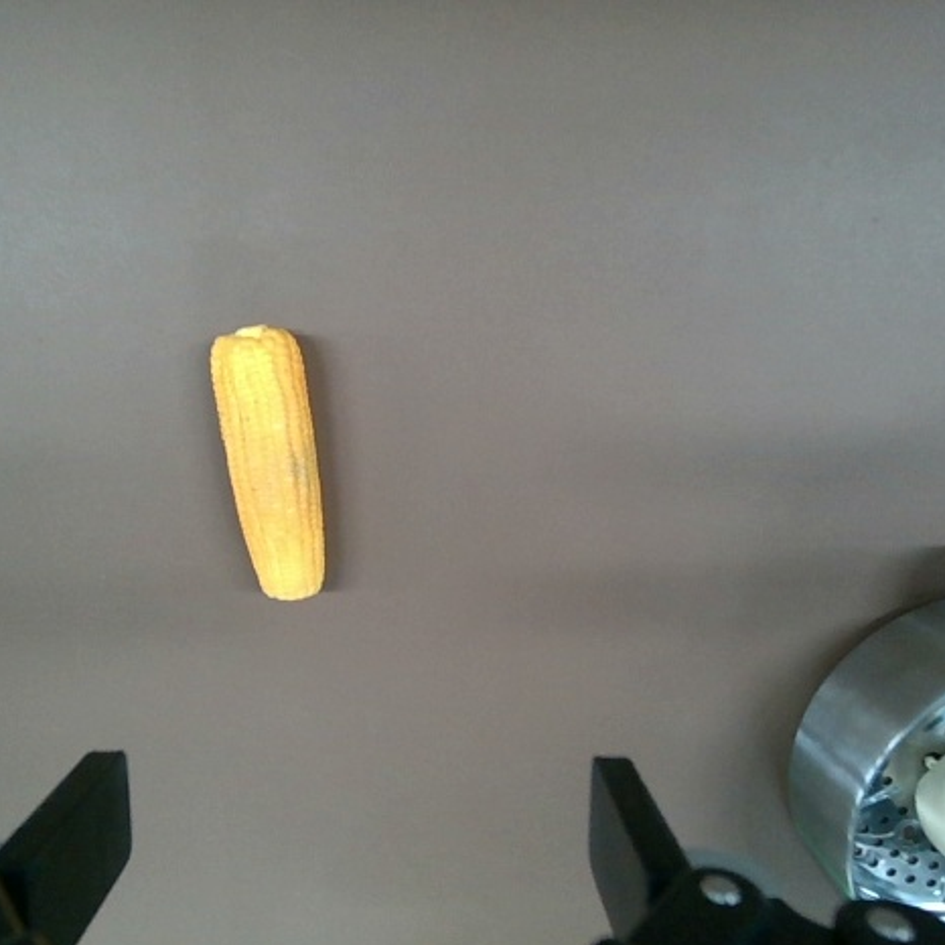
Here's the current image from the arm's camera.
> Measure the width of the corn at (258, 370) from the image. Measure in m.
Approximately 0.046 m.
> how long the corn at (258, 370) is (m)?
Approximately 0.152 m.
